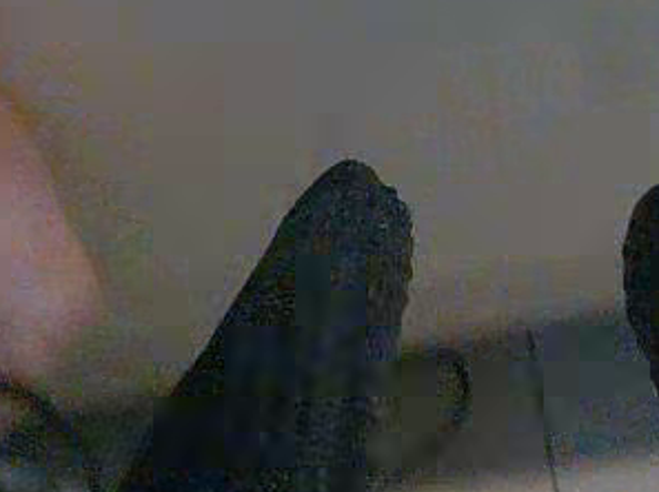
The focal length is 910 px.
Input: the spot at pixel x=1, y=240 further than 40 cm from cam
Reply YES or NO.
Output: NO
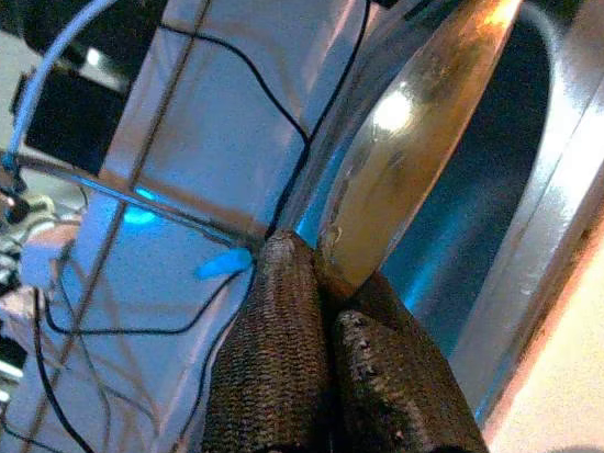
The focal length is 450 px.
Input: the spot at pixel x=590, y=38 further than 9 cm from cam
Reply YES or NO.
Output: YES
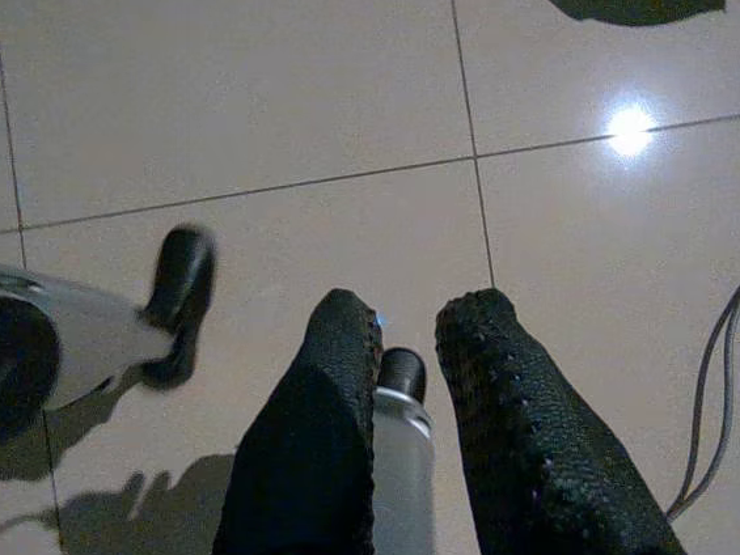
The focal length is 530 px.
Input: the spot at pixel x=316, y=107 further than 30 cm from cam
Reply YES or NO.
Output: YES
